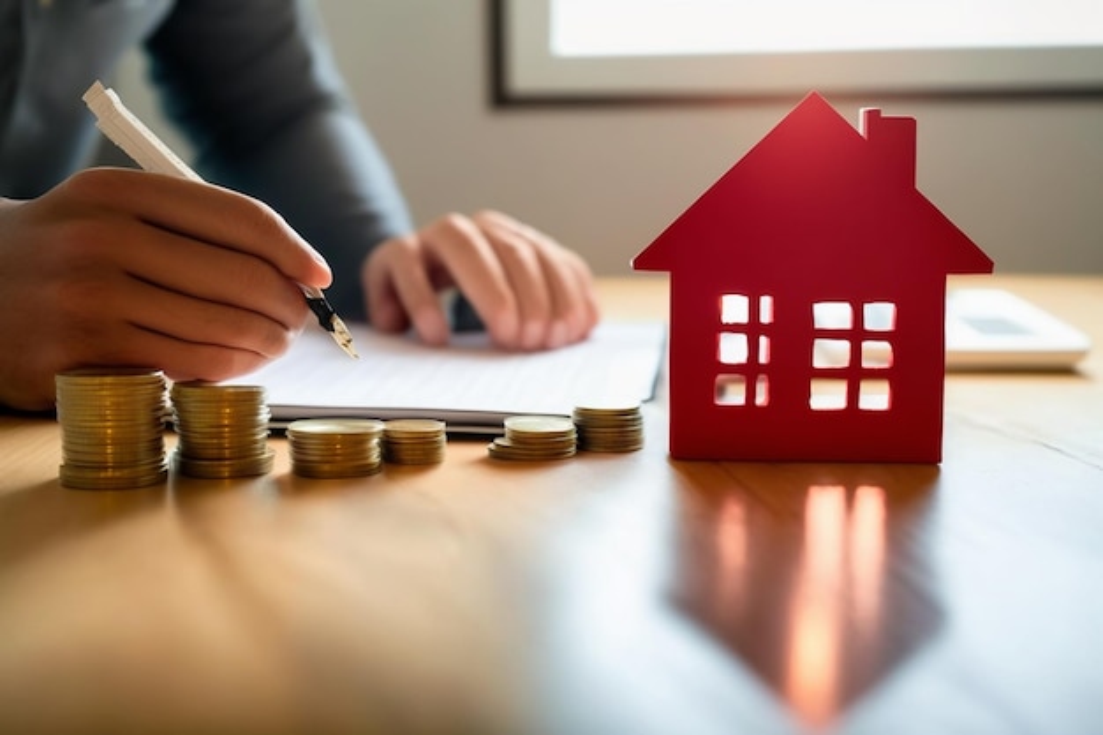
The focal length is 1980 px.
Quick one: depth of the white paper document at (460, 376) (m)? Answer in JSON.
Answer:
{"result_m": 0.735}
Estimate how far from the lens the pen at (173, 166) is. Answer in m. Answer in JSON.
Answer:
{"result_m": 0.626}
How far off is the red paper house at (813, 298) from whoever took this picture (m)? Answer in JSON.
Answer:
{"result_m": 0.590}
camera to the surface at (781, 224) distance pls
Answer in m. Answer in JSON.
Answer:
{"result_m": 0.589}
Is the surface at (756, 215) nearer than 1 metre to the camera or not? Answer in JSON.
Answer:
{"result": true}
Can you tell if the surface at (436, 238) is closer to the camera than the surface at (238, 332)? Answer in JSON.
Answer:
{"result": false}
